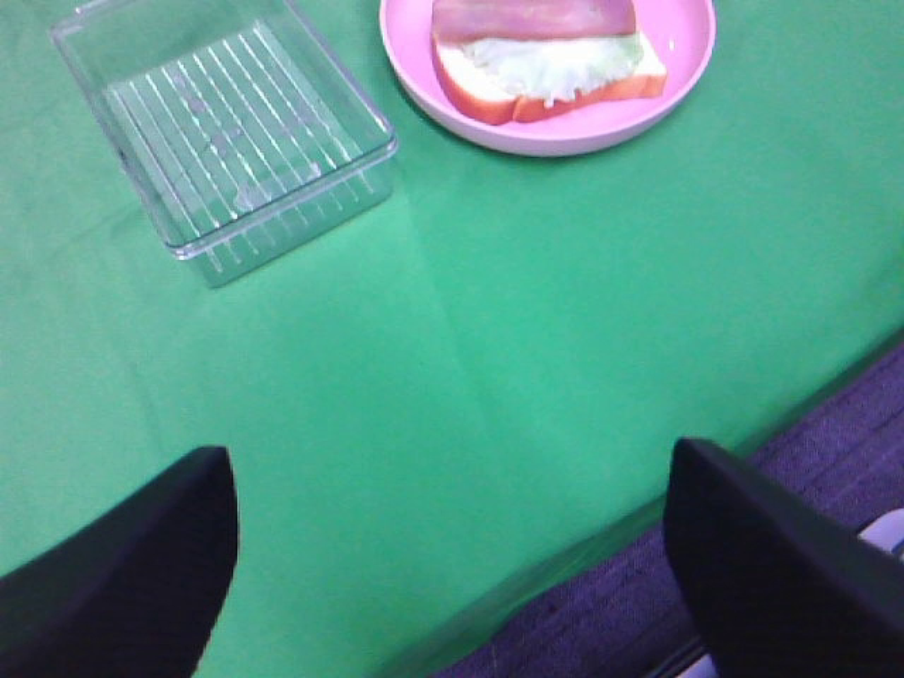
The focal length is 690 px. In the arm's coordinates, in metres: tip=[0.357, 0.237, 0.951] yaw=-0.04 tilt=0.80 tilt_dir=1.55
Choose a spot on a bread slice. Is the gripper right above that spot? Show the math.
Bread slice: at (466, 84)
Spot straight below the gripper: (443, 581)
Error right in the image ≈ 0.011 m
Error up in the image ≈ 0.282 m
Image right, in the arm's axes = (cos(yaw), sin(yaw)) = (cos(-0.04), sin(-0.04)) = (0.999, -0.040)
Image up, in the arm's axes = (-sin(yaw), cos(yaw)) = (0.040, 0.999)
Move = error right · image right + error up · image up = 0.011 · (0.999, -0.040) + 0.282 · (0.040, 0.999) = (0.022, 0.281) m
Goal = tip + move = (0.357, 0.237) + (0.022, 0.281) = (0.379, 0.518) m
Distance to move = √(0.022² + 0.281²) = 0.282 m
Lined up (within 0.02 m)? 0.282 ≥ 0.02, so no
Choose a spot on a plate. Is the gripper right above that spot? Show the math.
Plate: at (680, 27)
Spot straight below the gripper: (443, 581)
Error right in the image ≈ 0.149 m
Error up in the image ≈ 0.334 m
Image right, in the arm's axes = (cos(yaw), sin(yaw)) = (cos(-0.04), sin(-0.04)) = (0.999, -0.040)
Image up, in the arm's axes = (-sin(yaw), cos(yaw)) = (0.040, 0.999)
Move = error right · image right + error up · image up = 0.149 · (0.999, -0.040) + 0.334 · (0.040, 0.999) = (0.162, 0.328) m
Goal = tip + move = (0.357, 0.237) + (0.162, 0.328) = (0.519, 0.565) m
Distance to move = √(0.162² + 0.328²) = 0.366 m
Lined up (within 0.02 m)? 0.366 ≥ 0.02, so no
